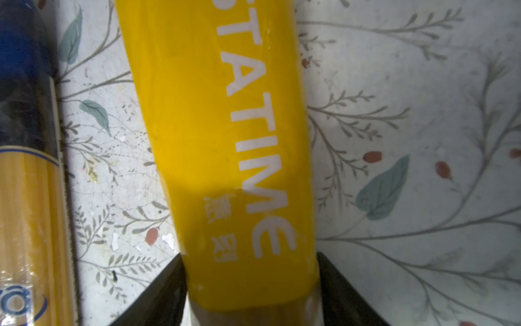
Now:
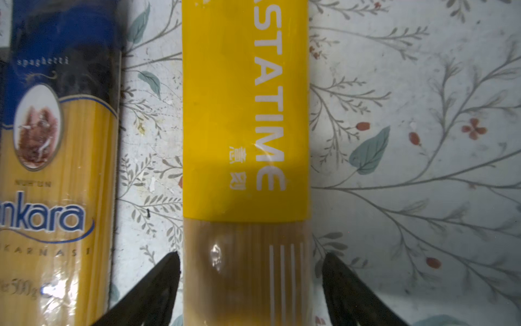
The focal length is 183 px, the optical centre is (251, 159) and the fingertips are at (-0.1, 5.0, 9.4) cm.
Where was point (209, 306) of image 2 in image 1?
out of view
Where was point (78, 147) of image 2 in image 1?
[9, 214]
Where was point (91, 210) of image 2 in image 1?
[39, 286]
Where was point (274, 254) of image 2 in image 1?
out of view
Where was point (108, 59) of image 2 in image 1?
[31, 92]
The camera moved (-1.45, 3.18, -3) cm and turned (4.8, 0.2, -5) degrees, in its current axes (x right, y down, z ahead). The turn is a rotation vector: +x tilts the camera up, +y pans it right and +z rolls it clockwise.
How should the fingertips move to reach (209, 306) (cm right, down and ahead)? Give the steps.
In image 1: out of view, so can't triangulate
Depth: about 9.3 cm
Right of the camera: about -2.1 cm
Down from the camera: about 7.1 cm
Offset = (right, down, depth) - fingertips = (-2.1, 7.1, 9.3) - (-0.1, 5.0, 9.4) = (-2.0, 2.1, -0.1) cm
Would closing now pinch that exact spot? maybe
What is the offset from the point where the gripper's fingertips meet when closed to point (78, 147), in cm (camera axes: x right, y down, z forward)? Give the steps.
In image 1: (9, 214)
Lens distortion: small
With the camera's turn undone = (9, 214) rotated by (-4.8, -0.2, 5) degrees = (-3, 209)
Parallax in x = -3 - 78 = -81 px
Pixels from centre = -3 - 251 = -254 px
Depth = (focal length * move right - pixels from centre * move ahead) / parallax = (183 * (-1.45) - (-254) * (-3)) / (-81) = (-265.35 - 762) / (-81) = -1027.35 / (-81) = 12.7 cm
Right of the camera = (x - centre x) * depth / focal length = (78 - 251) * 12.7 / 183 = -12.0 cm
Down from the camera = (y - centre y) * depth / focal length = (147 - 159) * 12.7 / 183 = -0.8 cm
Offset = (right, down, depth) - fingertips = (-12.0, -0.8, 12.7) - (-0.1, 5.0, 9.4) = (-11.9, -5.8, 3.3) cm
Would closing now pinch that exact spot? no
